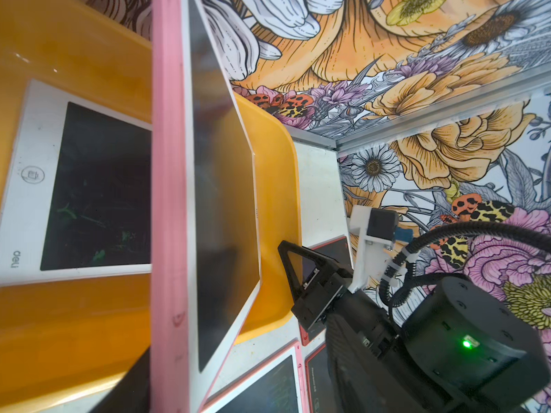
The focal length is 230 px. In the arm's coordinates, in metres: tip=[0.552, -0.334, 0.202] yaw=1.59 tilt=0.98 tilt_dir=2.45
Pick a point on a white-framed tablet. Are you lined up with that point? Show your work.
White-framed tablet: at (72, 228)
Spot straight below the gripper: (129, 288)
Gap right in the image ≈ -0.048 m
Gap up in the image ≈ 0.049 m
Image right, in the arm's axes = (cos(yaw), sin(yaw)) = (cos(1.59), sin(1.59)) = (-0.019, 1.000)
Image up, in the arm's axes = (-sin(yaw), cos(yaw)) = (-1.000, -0.019)
Move = gap right · image right + gap up · image up = -0.048 · (-0.019, 1.000) + 0.049 · (-1.000, -0.019) = (-0.048, -0.049) m
Target = tip + move = (0.552, -0.334) + (-0.048, -0.049) = (0.504, -0.383) m
Distance to move = √((-0.048)² + (-0.049)²) = 0.069 m
Lined up (within 0.02 m)? 0.069 ≥ 0.02, so no
